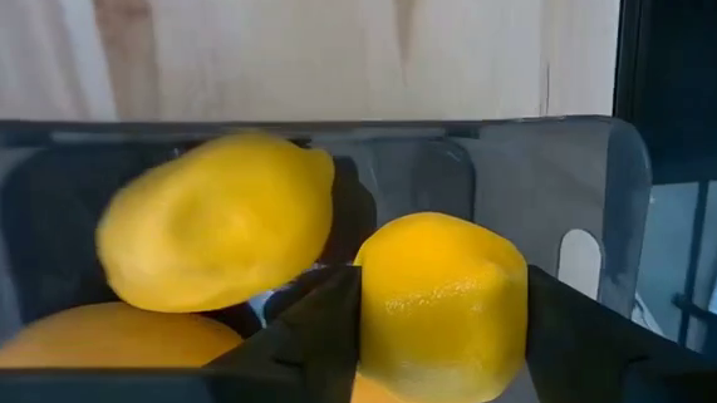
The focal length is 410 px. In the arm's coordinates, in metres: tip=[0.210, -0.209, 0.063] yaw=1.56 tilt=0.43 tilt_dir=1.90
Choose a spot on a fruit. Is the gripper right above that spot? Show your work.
Fruit: pixel (214, 227)
Where the gripper would land: (442, 287)
Offset right in the image ≈ -0.054 m
Offset up in the image ≈ 0.016 m
Image right, in the arm's axes = (cos(yaw), sin(yaw)) = (cos(1.56), sin(1.56)) = (0.011, 1.000)
Image up, in the arm's axes = (-sin(yaw), cos(yaw)) = (-1.000, 0.011)
Move = offset right × image right + offset up × image up = -0.054 × (0.011, 1.000) + 0.016 × (-1.000, 0.011) = (-0.017, -0.054) m
New position = tip + move = (0.210, -0.209) + (-0.017, -0.054) = (0.193, -0.263) m
Distance to move = √((-0.017)² + (-0.054)²) = 0.057 m
Lined up (within 0.02 m)? 0.057 ≥ 0.02, so no
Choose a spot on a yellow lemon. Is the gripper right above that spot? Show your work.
Yellow lemon: pixel (445, 270)
Where the gripper would land: (442, 287)
Offset right in the image ≈ -0.006 m
Offset up in the image ≈ 0.010 m
Image right, in the arm's axes = (cos(yaw), sin(yaw)) = (cos(1.56), sin(1.56)) = (0.011, 1.000)
Image up, in the arm's axes = (-sin(yaw), cos(yaw)) = (-1.000, 0.011)
Move = offset right × image right + offset up × image up = -0.006 × (0.011, 1.000) + 0.010 × (-1.000, 0.011) = (-0.010, -0.006) m
New position = tip + move = (0.210, -0.209) + (-0.010, -0.006) = (0.200, -0.215) m
Distance to move = √((-0.010)² + (-0.006)²) = 0.012 m
Lined up (within 0.02 m)? 0.012 < 0.02, so yes
